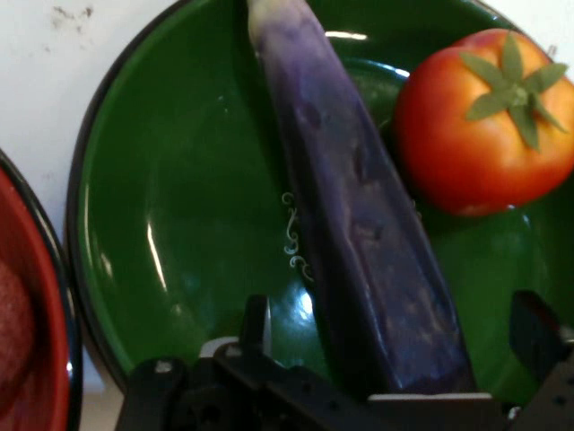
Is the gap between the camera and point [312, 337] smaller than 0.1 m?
No.

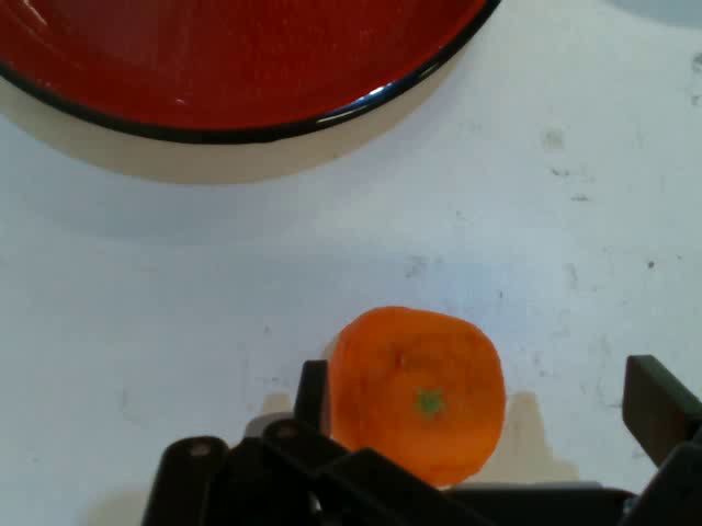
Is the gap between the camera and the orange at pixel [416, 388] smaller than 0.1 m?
No.

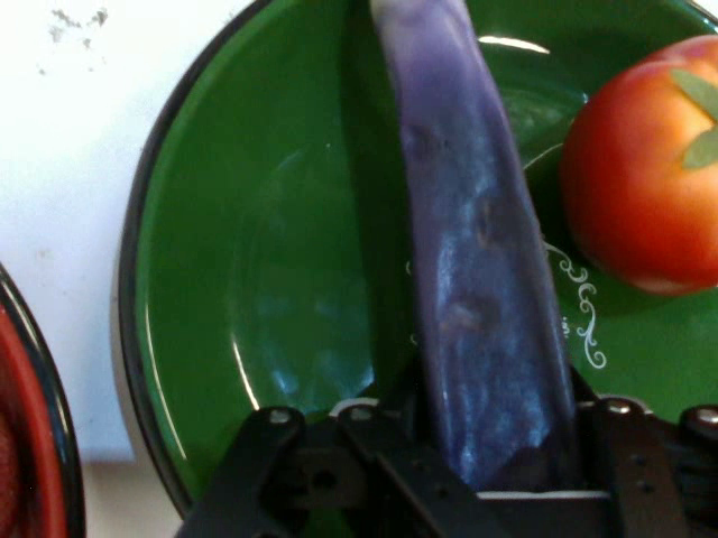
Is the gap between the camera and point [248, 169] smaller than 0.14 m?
No.

